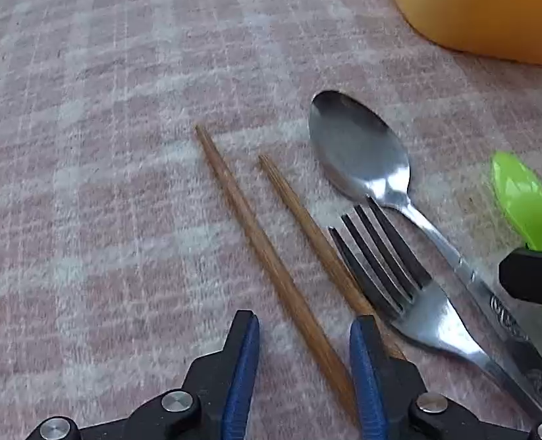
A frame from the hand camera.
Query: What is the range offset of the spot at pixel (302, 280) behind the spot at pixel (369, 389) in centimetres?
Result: 5.0cm.
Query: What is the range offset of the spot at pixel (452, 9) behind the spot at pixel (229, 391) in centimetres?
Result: 9.1cm.
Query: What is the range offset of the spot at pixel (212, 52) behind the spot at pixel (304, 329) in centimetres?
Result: 5.8cm.
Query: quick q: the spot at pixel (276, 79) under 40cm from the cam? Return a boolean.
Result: True
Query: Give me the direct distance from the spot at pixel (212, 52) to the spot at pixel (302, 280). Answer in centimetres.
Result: 12.0cm.
